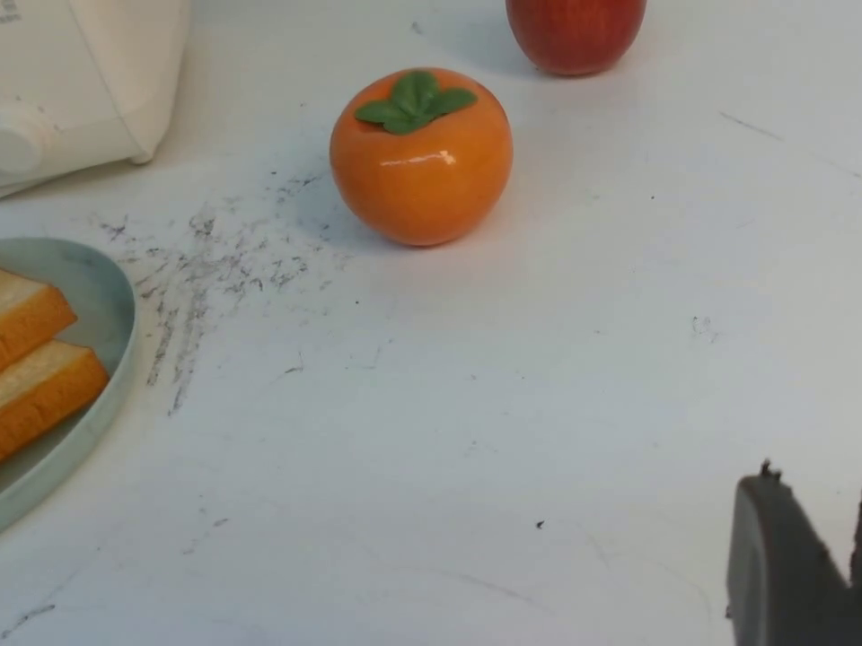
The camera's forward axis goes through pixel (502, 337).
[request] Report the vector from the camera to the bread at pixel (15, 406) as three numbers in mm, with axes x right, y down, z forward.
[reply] [-170, 24, 286]
